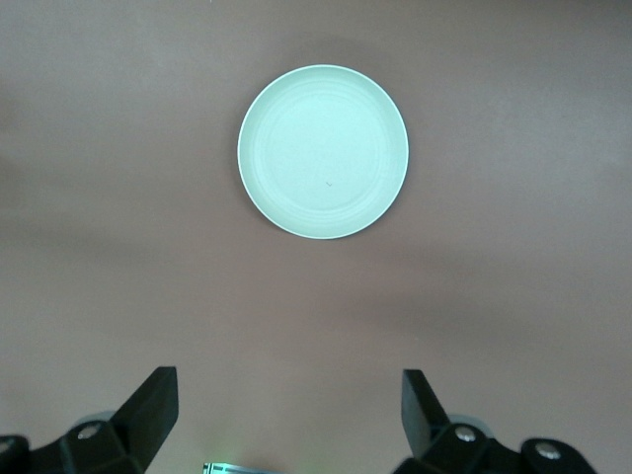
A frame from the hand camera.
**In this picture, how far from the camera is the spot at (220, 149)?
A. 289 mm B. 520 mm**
B. 520 mm

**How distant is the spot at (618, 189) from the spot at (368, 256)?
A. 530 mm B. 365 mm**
B. 365 mm

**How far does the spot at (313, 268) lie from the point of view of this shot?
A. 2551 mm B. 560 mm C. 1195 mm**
B. 560 mm

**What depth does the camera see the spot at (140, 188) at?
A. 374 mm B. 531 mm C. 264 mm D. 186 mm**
B. 531 mm

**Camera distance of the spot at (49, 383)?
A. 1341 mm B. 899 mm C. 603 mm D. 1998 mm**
C. 603 mm

